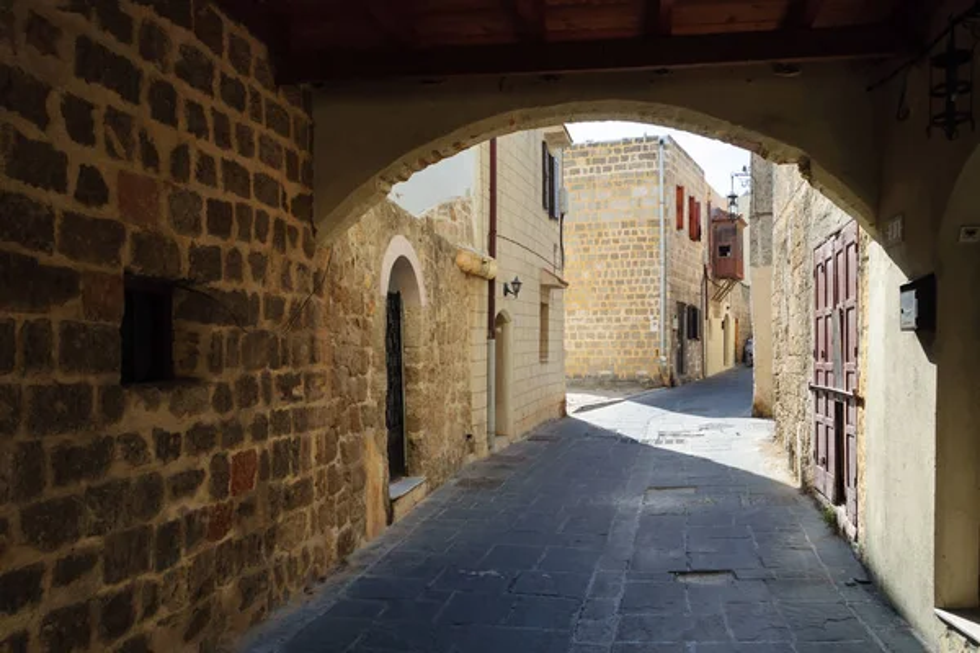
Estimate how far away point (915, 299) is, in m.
3.496
